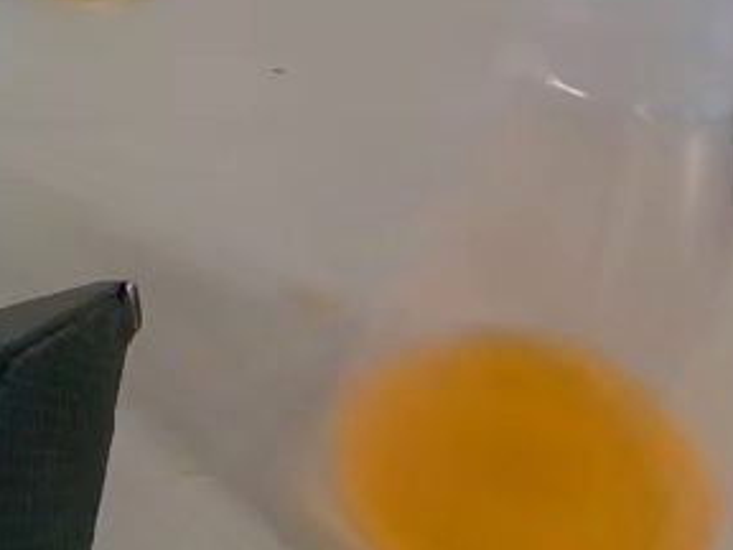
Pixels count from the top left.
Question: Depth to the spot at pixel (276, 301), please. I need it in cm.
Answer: 32.4 cm

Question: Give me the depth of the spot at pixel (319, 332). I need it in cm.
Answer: 31.3 cm

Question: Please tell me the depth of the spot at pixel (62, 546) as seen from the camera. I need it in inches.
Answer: 3.2 in

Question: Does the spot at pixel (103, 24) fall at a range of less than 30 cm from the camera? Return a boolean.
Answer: false

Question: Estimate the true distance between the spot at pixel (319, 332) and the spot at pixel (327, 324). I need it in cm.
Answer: 0.5 cm

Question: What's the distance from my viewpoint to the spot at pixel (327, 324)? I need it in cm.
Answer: 31.7 cm

